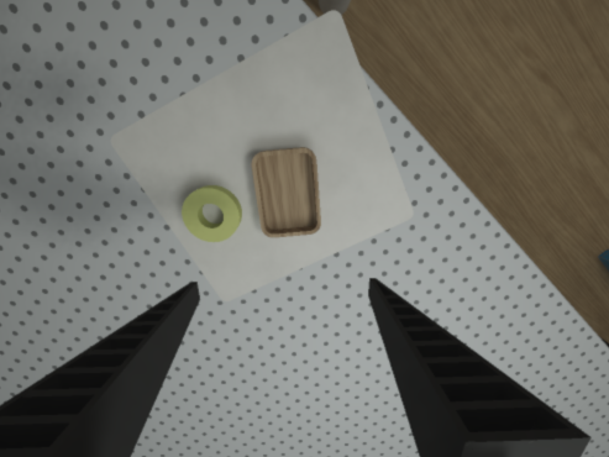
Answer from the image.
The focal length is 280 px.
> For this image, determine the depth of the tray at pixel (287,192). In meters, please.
0.352m
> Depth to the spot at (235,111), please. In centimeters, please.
32.2cm
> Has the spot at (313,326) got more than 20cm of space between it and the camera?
yes
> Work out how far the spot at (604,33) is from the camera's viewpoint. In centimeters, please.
83.4cm
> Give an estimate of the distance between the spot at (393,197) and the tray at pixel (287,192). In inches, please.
5.4in
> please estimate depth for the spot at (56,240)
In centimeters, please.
37.1cm
